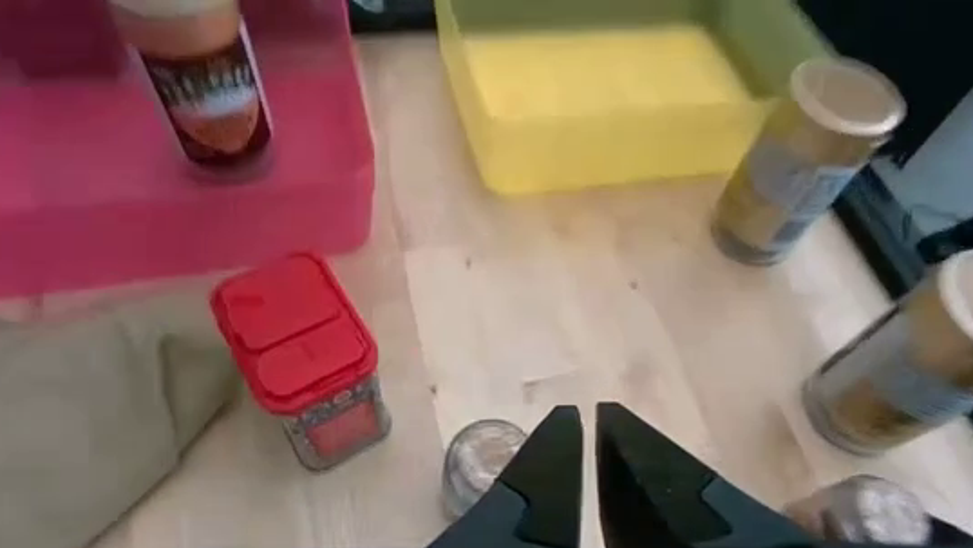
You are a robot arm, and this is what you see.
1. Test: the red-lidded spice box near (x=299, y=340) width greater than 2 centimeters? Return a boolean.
True
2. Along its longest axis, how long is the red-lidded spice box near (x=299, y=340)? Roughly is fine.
9 centimeters.
